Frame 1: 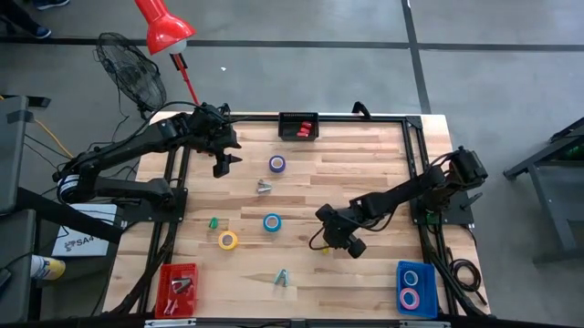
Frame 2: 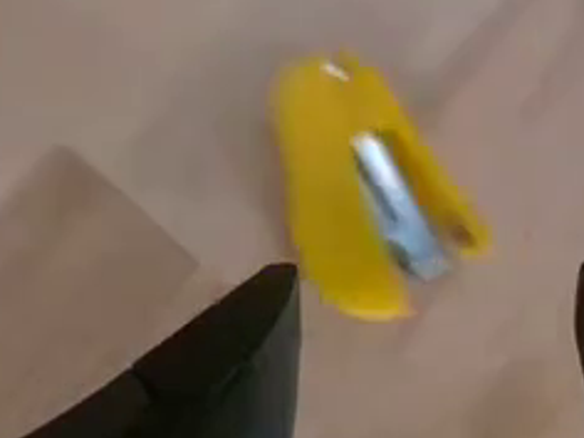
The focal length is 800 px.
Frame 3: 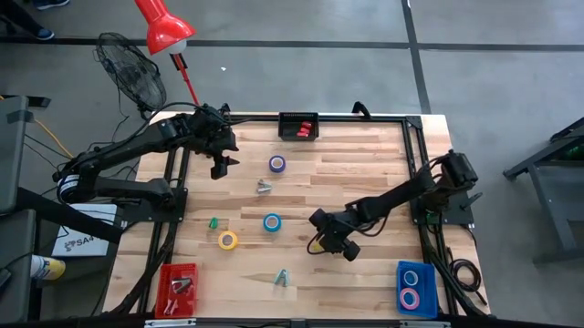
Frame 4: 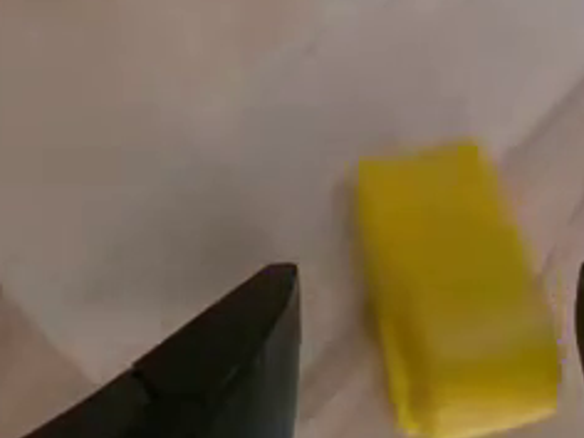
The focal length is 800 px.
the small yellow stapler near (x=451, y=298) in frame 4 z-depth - 4.1 inches
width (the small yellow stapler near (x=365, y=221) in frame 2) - 1.0 inches
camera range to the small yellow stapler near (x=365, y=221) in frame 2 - 4.8 inches
